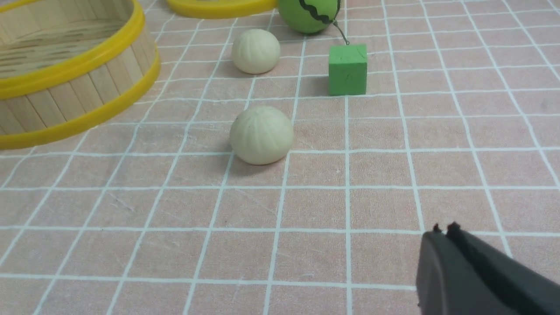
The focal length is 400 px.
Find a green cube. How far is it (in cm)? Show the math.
Pixel: (348, 55)
Edges: (348, 45), (348, 94)
Apparent size = 94 - 45 = 49 px
Real size ≈ 4.9 cm
Distance from the camera = focal length × real size / apparent size = 400 × 4.9 / 49 = 40.0 cm
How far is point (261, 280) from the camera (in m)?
0.257
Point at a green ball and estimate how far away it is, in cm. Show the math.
Pixel: (306, 23)
Edges: (281, 17), (335, 17)
Apparent size = 335 - 281 = 54 px
Real size ≈ 6.5 cm
Distance from the camera = focal length × real size / apparent size = 400 × 6.5 / 54 = 48.1 cm
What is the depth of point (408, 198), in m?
0.291
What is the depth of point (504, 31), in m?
0.451
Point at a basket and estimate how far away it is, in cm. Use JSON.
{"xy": [80, 64], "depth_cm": 36.8}
